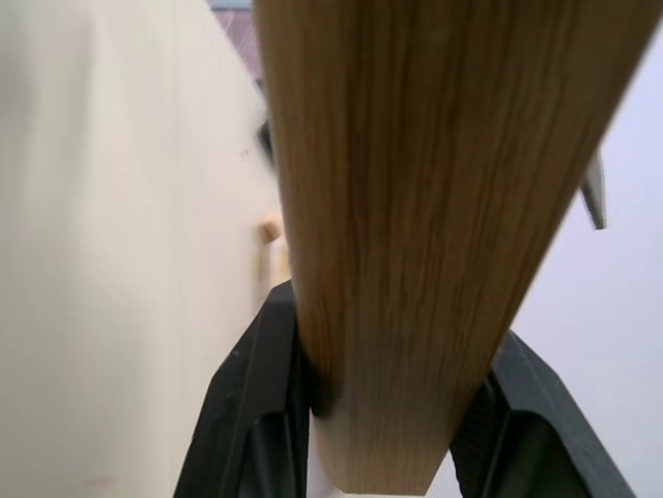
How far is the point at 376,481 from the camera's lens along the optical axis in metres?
0.096

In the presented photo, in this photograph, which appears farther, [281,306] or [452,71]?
[281,306]

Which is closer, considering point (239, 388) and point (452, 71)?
point (452, 71)

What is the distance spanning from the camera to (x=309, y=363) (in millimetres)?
67

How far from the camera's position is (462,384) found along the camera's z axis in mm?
63

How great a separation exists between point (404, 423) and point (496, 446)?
0.65 inches

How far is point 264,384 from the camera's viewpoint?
59 millimetres

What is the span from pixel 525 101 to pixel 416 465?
77 millimetres

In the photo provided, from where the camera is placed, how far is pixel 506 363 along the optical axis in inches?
2.52

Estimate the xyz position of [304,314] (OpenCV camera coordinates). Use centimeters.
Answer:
(-0.3, 1.0, 6.1)

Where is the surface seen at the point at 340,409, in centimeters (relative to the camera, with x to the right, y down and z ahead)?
(0.2, 2.8, 7.1)

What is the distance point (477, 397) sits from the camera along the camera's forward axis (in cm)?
6.5

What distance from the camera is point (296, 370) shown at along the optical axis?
6.3 centimetres

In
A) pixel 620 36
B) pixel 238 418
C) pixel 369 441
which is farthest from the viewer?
pixel 369 441

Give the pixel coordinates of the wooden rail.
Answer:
(415, 208)

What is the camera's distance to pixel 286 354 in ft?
0.207
